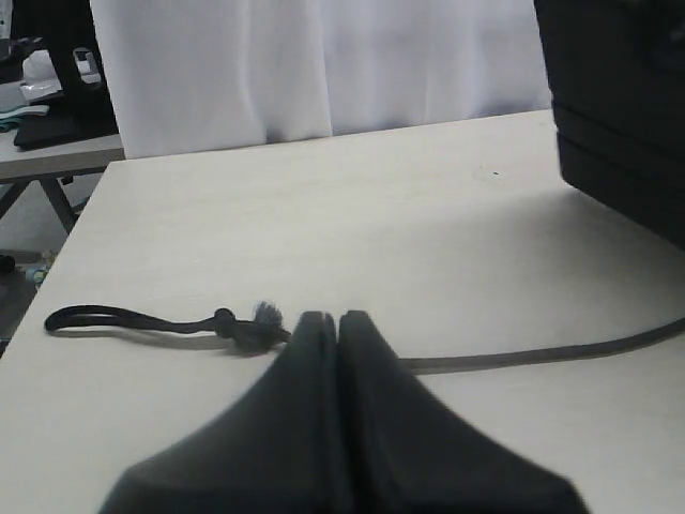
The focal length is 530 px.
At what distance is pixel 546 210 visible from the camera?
50.3cm

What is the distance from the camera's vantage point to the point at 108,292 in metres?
0.457

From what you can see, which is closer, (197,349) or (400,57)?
(197,349)

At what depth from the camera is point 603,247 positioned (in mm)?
444

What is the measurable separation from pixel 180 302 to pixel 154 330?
0.036 meters

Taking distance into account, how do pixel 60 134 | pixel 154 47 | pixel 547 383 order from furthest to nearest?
pixel 60 134
pixel 154 47
pixel 547 383

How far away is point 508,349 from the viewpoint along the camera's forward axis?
361 millimetres

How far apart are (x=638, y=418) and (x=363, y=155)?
0.417m

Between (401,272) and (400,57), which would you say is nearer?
(401,272)

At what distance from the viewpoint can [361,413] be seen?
0.074 m

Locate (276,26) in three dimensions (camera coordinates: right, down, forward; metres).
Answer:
(-0.073, -0.236, 0.604)

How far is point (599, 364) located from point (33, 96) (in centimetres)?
91.9

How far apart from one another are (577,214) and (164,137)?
48.4cm

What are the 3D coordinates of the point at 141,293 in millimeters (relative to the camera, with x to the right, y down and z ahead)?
(-169, 52, 451)

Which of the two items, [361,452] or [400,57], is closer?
[361,452]

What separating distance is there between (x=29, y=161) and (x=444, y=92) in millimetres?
573

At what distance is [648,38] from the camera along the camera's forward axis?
1.166 ft

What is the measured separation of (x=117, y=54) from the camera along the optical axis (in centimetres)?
59.2

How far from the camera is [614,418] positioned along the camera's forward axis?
310 millimetres

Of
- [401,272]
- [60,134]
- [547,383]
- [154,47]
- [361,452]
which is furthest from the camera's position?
[60,134]

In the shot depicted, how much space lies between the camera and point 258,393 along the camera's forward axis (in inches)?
3.13

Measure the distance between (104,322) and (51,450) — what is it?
110mm

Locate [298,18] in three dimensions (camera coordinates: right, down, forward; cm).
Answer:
(-4.8, -24.4, 60.2)
